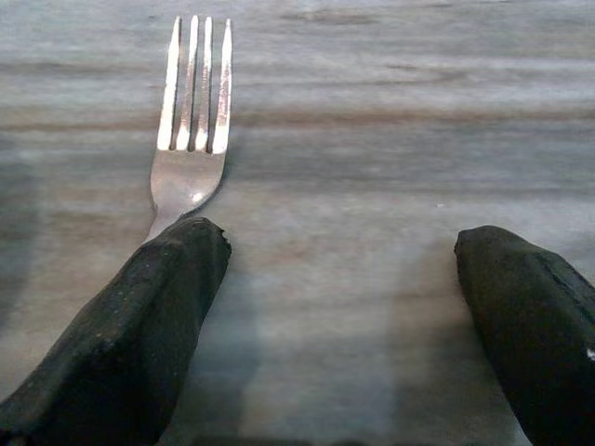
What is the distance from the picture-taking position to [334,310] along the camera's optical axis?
0.089m

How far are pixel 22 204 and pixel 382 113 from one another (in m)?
0.113

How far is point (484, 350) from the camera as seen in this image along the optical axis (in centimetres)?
8.8

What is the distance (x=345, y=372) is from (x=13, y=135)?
121 mm

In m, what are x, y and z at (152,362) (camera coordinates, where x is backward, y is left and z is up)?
(-0.062, 0.024, -0.024)

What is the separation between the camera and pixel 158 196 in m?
0.105

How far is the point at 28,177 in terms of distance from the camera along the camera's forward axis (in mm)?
108

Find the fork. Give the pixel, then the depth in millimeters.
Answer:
(189, 171), 111 millimeters

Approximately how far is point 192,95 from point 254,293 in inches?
3.01

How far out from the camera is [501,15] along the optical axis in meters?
0.171

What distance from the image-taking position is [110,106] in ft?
0.414

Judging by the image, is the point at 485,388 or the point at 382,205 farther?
the point at 382,205

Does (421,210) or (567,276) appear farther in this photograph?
(421,210)

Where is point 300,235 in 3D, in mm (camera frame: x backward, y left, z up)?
(-101, -1, -5)

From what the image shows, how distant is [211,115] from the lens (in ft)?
0.409

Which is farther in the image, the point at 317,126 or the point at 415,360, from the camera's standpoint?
the point at 317,126

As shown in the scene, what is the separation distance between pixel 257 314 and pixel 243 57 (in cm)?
10.2

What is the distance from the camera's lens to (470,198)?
11.0 centimetres
